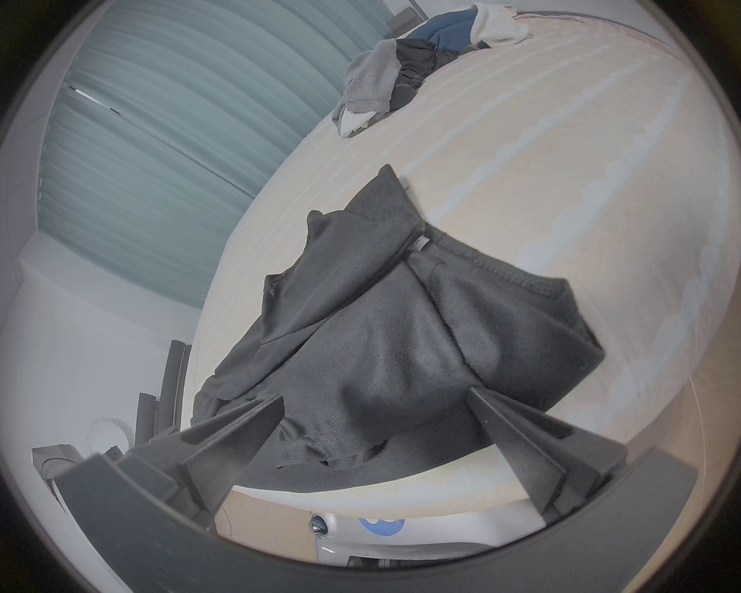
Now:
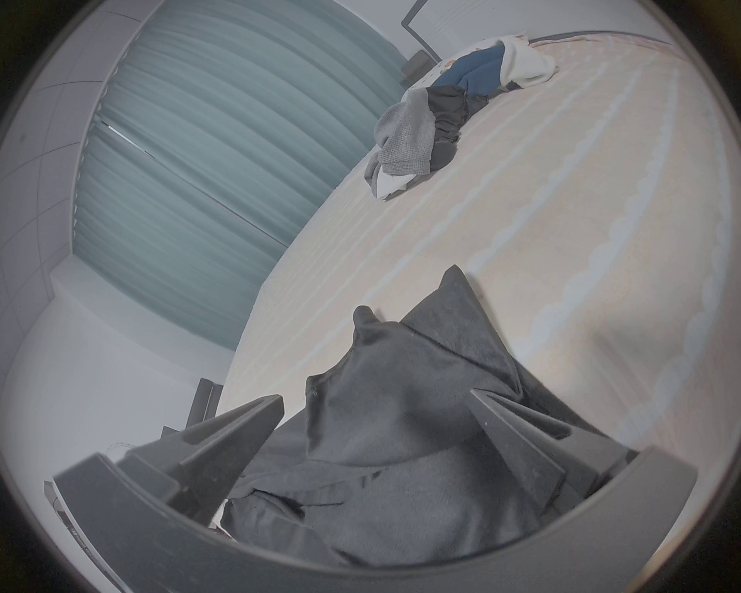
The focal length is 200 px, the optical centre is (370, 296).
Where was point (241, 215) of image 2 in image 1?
[208, 166]
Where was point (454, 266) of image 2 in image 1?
[386, 165]
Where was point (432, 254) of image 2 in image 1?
[377, 169]
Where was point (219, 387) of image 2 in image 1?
[190, 346]
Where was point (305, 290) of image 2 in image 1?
[270, 225]
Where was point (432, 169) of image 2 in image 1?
[392, 109]
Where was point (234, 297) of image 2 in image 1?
[201, 253]
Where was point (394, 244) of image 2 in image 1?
[349, 168]
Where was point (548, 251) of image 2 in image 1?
[465, 152]
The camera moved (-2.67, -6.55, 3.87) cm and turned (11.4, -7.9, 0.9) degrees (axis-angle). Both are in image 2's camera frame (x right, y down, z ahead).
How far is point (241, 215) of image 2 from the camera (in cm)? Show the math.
In image 1: (208, 166)
Lens distortion: too large to triangulate
Depth by eye ≈ 140.4 cm
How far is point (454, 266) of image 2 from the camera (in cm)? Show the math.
In image 1: (386, 165)
Lens distortion: too large to triangulate
Depth by eye ≈ 14.5 cm
